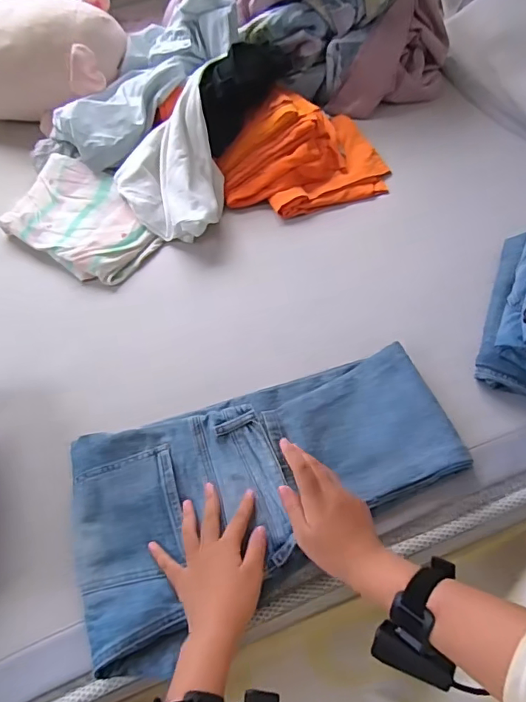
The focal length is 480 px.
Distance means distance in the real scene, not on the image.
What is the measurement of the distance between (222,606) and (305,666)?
24.8cm

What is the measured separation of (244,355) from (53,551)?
1.182ft

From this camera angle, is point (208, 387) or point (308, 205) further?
point (308, 205)

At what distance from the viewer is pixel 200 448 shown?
0.59 metres

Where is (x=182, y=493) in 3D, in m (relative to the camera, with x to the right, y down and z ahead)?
(-0.094, 0.167, 0.560)

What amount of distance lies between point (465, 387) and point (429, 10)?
760 millimetres

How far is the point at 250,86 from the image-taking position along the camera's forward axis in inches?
32.11

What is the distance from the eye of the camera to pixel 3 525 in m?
0.59

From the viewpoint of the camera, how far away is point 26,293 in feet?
2.44

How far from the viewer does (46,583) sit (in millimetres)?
583

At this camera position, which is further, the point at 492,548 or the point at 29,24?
the point at 29,24

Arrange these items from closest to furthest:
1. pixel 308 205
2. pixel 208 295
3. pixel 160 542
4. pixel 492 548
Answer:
pixel 160 542
pixel 492 548
pixel 208 295
pixel 308 205

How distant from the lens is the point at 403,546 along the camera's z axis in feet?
1.77

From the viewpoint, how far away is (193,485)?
22.25 inches

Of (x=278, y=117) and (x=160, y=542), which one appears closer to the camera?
(x=160, y=542)

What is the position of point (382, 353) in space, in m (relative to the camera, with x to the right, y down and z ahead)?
(0.160, 0.003, 0.642)

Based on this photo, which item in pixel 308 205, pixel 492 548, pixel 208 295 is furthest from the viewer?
pixel 308 205

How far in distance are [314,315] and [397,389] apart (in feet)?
0.67

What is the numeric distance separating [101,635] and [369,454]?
1.129 feet

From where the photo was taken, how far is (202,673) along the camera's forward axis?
0.40 m

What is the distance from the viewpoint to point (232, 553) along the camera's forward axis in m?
0.49

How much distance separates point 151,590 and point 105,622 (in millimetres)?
52

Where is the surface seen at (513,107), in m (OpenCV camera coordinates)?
(0.482, -0.468, 0.920)
